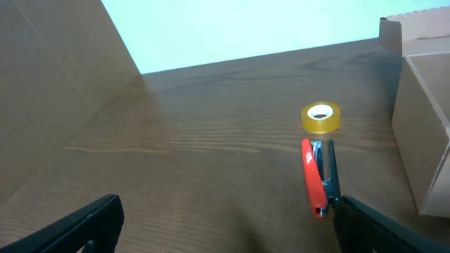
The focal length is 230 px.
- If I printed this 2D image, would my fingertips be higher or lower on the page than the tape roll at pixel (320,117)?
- Lower
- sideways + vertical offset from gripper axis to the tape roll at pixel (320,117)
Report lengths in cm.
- 14 cm right, then 7 cm down
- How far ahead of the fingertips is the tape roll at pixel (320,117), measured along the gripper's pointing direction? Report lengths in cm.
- Approximately 25 cm
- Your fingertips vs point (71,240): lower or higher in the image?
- Higher
